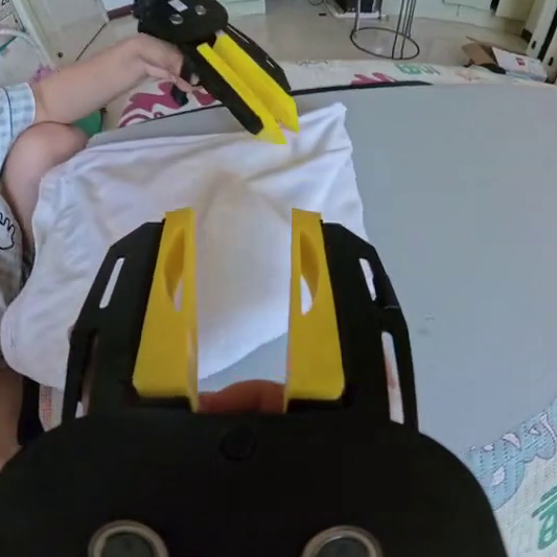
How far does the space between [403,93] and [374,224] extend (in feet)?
0.879

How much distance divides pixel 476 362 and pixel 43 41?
99.26 inches

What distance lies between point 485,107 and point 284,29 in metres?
1.707

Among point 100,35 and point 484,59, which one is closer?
point 484,59

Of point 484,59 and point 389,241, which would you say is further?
point 484,59

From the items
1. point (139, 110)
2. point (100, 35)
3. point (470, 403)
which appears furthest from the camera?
point (100, 35)

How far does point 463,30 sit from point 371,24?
832mm

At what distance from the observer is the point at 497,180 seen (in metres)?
0.339

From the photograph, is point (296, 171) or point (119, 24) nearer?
point (296, 171)

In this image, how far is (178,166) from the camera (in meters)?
0.319

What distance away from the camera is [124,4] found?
169.0cm

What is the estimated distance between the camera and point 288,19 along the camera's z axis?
4.969 ft

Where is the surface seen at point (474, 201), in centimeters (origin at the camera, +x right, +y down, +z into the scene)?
(25.5, -8.5, 32.7)

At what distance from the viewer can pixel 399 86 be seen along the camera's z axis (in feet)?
1.321

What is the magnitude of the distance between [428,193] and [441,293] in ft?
0.407

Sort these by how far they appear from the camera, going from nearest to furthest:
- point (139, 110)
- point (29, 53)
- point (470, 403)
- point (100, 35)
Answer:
1. point (470, 403)
2. point (139, 110)
3. point (29, 53)
4. point (100, 35)

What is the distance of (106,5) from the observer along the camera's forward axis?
5.379 ft

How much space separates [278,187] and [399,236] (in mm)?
142

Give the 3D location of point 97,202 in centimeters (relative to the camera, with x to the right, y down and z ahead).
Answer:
(-22.4, -8.8, 31.2)

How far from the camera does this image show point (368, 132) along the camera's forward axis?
361 mm

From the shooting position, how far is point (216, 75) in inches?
8.16

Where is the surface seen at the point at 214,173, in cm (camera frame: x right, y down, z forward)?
(-7.0, -11.5, 30.6)

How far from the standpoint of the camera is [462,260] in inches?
11.83
